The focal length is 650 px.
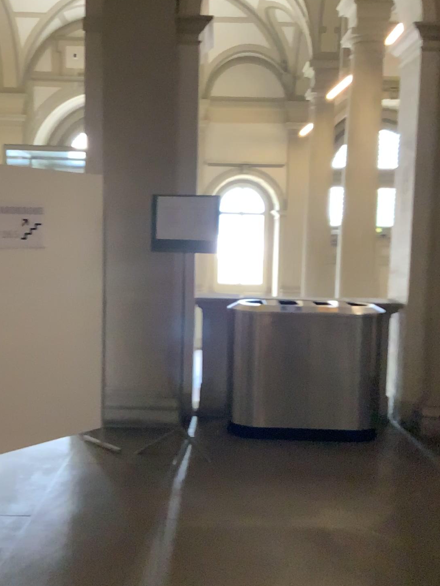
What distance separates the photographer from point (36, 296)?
4201 millimetres

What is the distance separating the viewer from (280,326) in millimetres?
4868

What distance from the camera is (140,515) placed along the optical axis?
11.6 feet

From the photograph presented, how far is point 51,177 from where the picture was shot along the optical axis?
4.25m

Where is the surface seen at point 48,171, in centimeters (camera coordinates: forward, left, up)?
(424, 112, 80)

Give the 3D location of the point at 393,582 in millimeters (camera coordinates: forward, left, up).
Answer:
(2935, -779, -1302)

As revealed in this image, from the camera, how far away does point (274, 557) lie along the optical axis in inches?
123

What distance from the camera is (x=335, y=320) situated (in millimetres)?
4883

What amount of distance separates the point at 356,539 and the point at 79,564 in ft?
4.54

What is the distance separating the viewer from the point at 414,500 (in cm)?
385

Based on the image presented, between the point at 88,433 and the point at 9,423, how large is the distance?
0.74m

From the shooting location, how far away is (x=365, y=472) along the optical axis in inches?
168

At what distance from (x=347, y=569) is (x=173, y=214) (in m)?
2.53

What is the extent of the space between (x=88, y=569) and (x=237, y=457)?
169cm

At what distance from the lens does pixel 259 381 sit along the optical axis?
4.88 m

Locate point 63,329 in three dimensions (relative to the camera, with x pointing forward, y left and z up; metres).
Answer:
(4.40, 1.06, -0.25)
